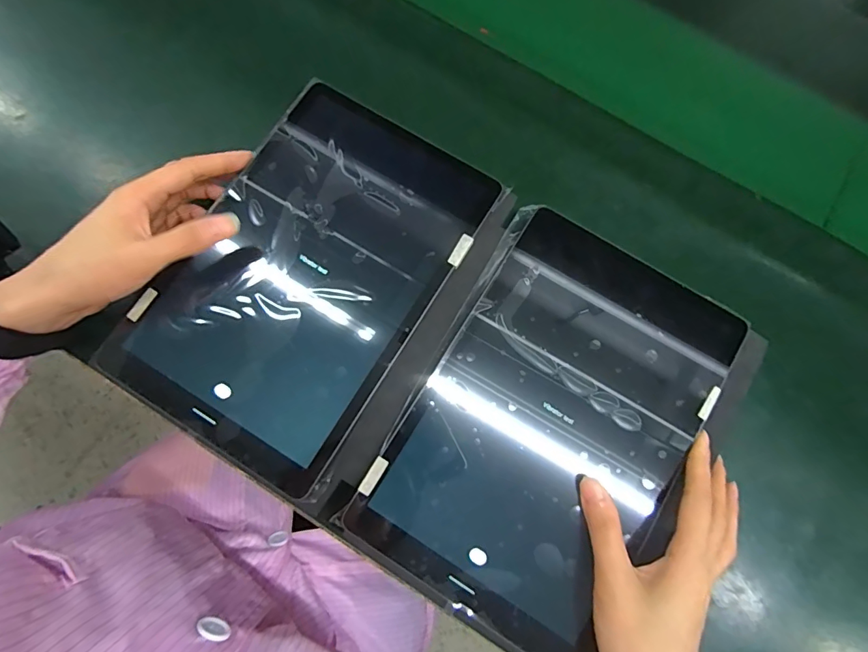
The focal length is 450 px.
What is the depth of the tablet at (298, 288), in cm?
30.7
